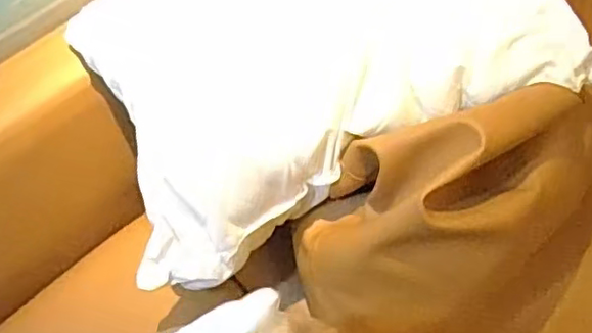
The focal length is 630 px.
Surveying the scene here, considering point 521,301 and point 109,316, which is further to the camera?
point 109,316

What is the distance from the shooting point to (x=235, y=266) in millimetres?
787

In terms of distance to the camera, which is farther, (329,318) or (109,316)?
(109,316)

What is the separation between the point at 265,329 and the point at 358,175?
388 millimetres

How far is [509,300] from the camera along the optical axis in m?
0.788

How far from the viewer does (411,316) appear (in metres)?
0.760

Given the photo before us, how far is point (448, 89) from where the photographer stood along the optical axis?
0.699 m

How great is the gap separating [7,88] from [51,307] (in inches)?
14.55

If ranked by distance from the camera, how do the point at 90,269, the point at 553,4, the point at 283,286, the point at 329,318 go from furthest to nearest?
the point at 90,269 > the point at 283,286 > the point at 329,318 > the point at 553,4

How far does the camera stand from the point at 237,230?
76.6cm

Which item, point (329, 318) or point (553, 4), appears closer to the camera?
point (553, 4)

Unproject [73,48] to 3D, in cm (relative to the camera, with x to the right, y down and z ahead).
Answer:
(-30.3, -16.1, 85.4)

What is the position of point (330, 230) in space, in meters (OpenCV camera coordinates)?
(0.040, 0.073, 0.728)

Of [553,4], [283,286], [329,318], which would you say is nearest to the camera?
[553,4]

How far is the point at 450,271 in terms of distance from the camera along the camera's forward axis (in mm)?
699

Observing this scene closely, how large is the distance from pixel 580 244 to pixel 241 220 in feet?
1.585

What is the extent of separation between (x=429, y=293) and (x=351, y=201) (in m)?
0.144

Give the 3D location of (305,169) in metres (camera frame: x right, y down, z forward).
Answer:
(0.011, 0.002, 0.726)

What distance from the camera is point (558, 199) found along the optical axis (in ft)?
2.432

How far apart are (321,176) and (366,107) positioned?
0.313ft

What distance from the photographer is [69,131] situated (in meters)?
0.886

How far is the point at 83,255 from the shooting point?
1024 mm

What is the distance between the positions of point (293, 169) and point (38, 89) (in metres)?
0.399
